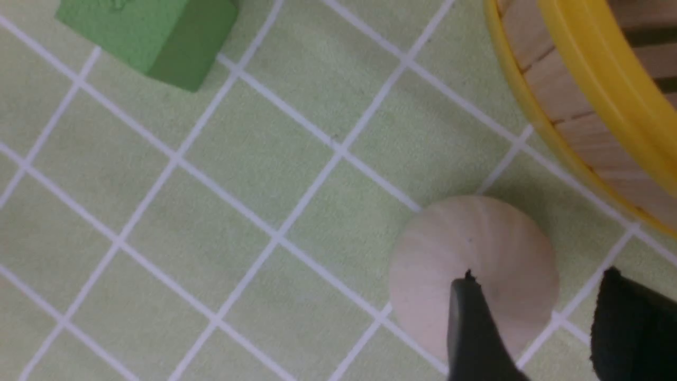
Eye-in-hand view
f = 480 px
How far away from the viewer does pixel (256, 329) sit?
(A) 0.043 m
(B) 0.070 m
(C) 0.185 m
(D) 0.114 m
(C)
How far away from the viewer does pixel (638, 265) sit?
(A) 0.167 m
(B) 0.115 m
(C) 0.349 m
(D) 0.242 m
(A)
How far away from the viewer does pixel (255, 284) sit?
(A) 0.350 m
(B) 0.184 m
(B)
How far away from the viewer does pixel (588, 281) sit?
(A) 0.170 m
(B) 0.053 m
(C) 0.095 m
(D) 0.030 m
(A)
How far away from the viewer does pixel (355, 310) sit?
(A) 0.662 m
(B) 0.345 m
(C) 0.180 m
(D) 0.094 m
(C)
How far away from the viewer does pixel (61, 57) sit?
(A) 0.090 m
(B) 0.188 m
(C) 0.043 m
(B)
